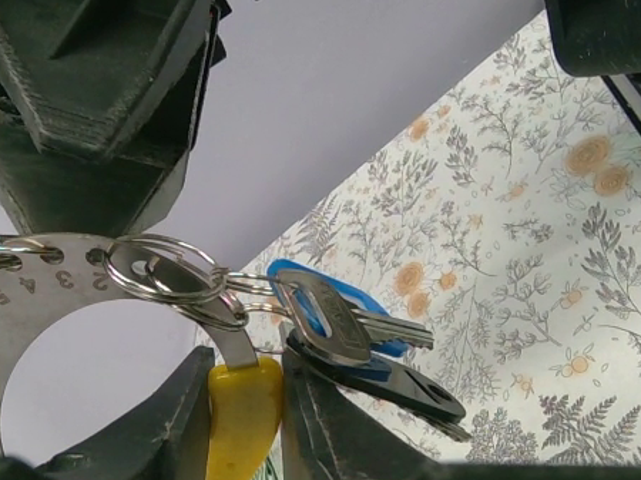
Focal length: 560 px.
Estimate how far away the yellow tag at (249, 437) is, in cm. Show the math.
Real size ≈ 1.4 cm
Edges: (211, 436), (272, 438)
Apparent size = √((272 − 211)² + (438 − 436)²) = 61 px
Depth = focal length × real size ÷ apparent size = 560 × 1.4 ÷ 61 = 12.9 cm
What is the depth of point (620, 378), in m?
0.375
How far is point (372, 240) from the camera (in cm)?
68.4
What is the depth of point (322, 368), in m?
0.120
